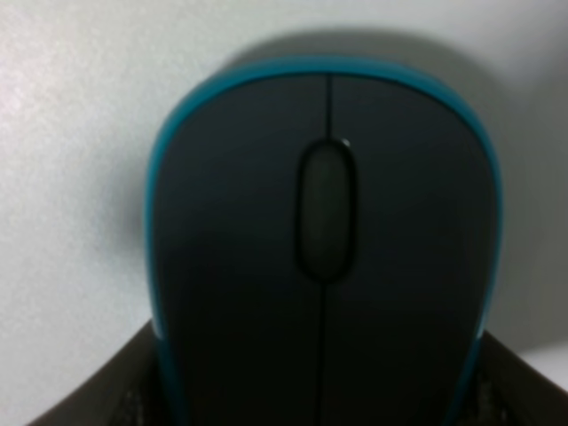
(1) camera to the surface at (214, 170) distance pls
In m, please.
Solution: 0.088 meters
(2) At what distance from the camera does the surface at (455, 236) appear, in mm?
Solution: 89 millimeters
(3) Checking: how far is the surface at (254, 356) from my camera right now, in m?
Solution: 0.090 meters
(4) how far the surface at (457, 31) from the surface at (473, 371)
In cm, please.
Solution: 5.9 centimeters
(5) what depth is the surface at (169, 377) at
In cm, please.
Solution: 9.2 centimeters
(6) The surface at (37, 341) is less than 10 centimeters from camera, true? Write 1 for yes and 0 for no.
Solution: 0
